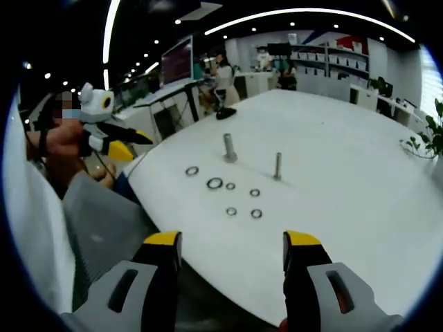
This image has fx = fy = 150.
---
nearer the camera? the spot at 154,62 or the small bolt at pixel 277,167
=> The small bolt at pixel 277,167
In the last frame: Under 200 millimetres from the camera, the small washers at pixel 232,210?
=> No
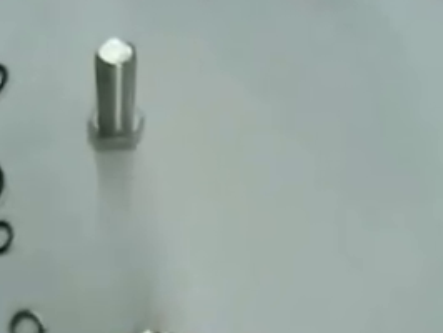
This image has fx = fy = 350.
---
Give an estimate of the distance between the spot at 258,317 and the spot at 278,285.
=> Approx. 21 millimetres
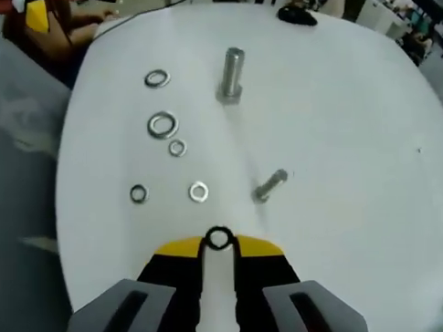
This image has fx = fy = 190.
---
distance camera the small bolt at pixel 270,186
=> Approx. 150 millimetres
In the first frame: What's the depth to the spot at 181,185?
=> Approx. 319 millimetres
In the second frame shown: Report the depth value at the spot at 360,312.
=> Approx. 191 millimetres
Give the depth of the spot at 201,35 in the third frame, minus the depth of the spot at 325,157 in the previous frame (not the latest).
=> 46 millimetres
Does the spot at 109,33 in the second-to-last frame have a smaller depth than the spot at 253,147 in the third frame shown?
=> No
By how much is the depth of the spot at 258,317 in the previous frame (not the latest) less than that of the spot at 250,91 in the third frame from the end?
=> 2614 millimetres
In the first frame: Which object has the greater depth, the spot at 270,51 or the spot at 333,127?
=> The spot at 270,51
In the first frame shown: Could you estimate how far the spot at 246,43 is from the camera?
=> Approx. 3076 millimetres
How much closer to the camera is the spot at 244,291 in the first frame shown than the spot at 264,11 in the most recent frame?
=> 212 millimetres
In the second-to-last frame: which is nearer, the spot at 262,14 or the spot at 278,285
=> The spot at 278,285
